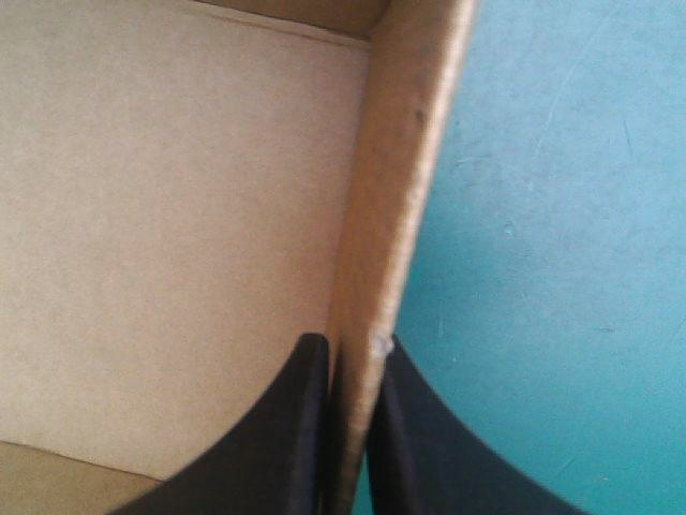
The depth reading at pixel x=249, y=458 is 7.1 centimeters.
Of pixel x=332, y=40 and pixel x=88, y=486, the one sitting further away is pixel x=88, y=486.
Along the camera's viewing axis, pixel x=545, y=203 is 17.9 centimeters out.
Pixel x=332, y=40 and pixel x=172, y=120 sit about 5.9 centimeters from each other.
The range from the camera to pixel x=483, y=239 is 18.3 centimeters.
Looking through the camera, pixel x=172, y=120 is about 17.4 centimeters away.
